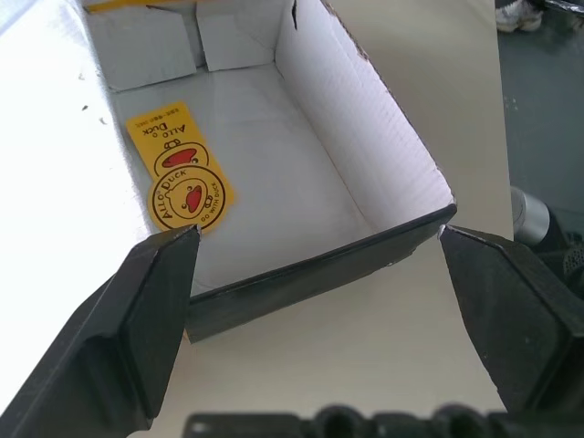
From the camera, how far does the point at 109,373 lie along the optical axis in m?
0.060

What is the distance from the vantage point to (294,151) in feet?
0.770

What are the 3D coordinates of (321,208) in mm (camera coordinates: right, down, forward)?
(18, -7, 221)

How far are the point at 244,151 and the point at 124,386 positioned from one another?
0.179 metres

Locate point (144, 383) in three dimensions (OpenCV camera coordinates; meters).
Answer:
(-0.027, 0.030, 0.065)

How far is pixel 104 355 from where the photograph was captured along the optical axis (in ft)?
0.193

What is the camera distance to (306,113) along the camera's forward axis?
0.247 meters

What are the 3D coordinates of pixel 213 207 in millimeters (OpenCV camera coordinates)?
(-46, -7, 210)

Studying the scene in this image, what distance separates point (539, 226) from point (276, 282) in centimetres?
49.1

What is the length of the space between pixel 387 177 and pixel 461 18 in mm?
226

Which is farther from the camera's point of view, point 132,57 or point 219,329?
point 132,57

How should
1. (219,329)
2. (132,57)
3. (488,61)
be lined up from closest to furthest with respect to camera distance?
(219,329), (132,57), (488,61)

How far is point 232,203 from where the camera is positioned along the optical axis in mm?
213

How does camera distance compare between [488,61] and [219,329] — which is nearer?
[219,329]

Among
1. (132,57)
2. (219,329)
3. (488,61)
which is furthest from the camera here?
(488,61)

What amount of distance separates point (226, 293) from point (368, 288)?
10.7cm

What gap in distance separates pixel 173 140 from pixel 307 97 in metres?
0.091

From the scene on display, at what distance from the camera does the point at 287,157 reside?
0.760 feet

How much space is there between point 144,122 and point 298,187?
103 millimetres

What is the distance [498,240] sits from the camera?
0.081 m

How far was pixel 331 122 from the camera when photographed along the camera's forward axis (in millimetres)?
225

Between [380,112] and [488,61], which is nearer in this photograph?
[380,112]

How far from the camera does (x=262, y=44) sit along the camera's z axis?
9.59 inches
